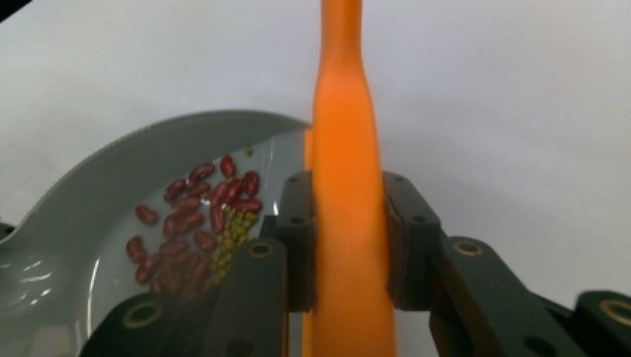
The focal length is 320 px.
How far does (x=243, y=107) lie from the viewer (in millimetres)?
220

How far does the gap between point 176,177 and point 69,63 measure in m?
0.176

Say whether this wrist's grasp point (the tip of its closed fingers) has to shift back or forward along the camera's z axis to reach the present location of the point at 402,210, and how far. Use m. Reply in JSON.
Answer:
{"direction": "back", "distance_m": 0.032}

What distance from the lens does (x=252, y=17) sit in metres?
0.266

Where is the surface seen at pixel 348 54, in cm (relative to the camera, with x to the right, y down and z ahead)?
(1.4, -5.1, 13.4)

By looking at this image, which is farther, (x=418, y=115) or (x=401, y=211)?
(x=418, y=115)

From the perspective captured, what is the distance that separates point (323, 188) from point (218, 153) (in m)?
0.123

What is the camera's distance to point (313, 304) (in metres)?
0.082

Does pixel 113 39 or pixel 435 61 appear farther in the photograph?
pixel 113 39

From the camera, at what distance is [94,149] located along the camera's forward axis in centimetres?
22.1

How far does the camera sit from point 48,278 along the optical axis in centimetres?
16.5

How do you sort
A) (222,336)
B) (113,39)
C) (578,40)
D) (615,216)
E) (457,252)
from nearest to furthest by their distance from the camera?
(222,336) < (457,252) < (615,216) < (578,40) < (113,39)

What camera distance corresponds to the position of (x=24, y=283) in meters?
0.159

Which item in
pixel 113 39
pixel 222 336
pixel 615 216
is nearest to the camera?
pixel 222 336

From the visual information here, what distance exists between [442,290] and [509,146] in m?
0.140

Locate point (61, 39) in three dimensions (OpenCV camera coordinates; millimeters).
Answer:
(-229, -125, 290)

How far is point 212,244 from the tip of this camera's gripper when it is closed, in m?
0.094

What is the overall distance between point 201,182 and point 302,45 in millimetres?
127

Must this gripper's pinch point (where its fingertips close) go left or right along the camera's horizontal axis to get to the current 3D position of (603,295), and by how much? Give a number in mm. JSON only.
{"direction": "right", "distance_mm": 44}

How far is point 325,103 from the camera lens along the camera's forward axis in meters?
0.124

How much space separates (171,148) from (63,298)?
0.096m

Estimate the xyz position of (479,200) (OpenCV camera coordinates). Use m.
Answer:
(0.085, 0.012, 0.166)

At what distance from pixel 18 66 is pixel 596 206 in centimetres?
42.9

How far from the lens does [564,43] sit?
20.7 cm

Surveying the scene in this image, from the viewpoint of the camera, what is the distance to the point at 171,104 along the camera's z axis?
0.231 metres

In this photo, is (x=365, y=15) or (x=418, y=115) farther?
(x=365, y=15)

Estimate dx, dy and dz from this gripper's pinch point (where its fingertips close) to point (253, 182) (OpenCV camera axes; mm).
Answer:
(-45, -4, 78)
